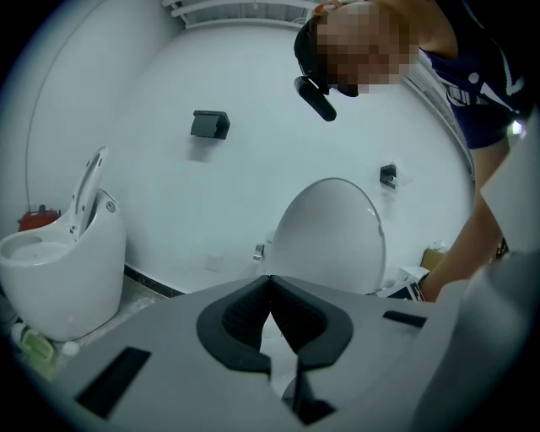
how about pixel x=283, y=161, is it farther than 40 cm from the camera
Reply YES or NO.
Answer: YES.
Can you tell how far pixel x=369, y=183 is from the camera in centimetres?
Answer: Around 69.9 cm.
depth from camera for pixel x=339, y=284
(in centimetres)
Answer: Around 31.8 cm.
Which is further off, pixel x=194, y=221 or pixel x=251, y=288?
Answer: Pixel x=194, y=221.
